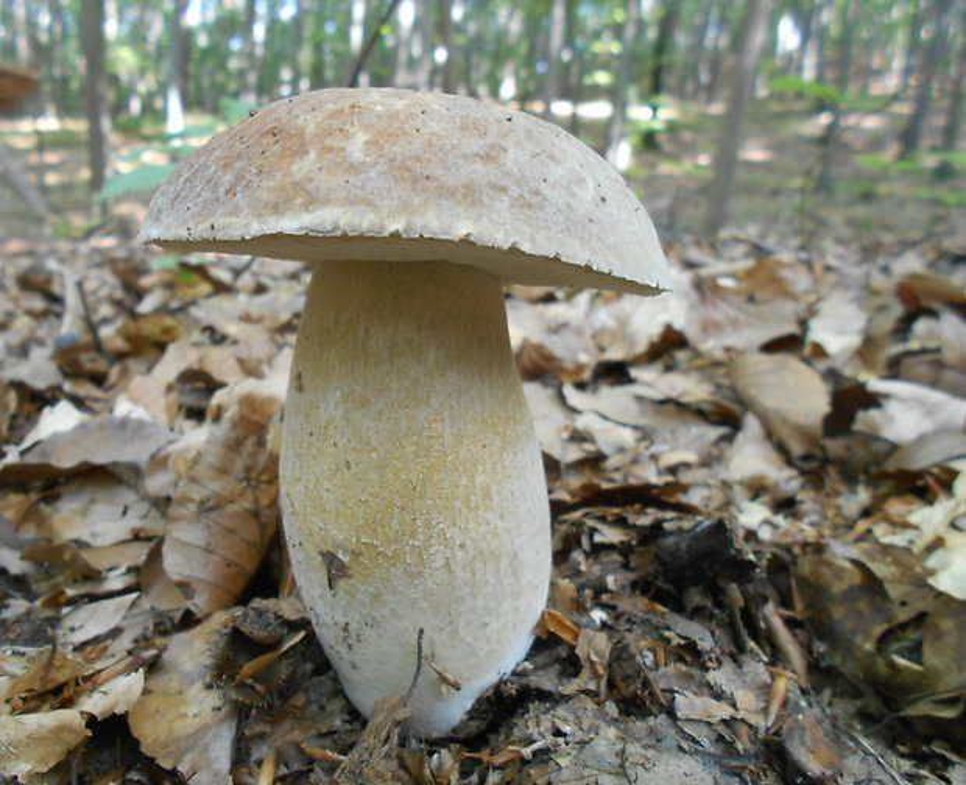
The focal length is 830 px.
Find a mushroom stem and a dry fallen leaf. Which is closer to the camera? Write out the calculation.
Mushroom stem: at (412, 486), depth: about 20.0 cm
Dry fallen leaf: at (225, 502), depth: about 25.2 cm
Depths: 20.0 < 25.2
Closer to the camera: mushroom stem
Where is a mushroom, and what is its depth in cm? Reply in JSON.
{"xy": [413, 360], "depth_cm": 19.9}
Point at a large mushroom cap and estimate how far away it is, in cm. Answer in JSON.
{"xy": [413, 192], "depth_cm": 15.8}
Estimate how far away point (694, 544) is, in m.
0.243
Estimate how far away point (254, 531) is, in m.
0.252
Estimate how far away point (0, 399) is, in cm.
32.5
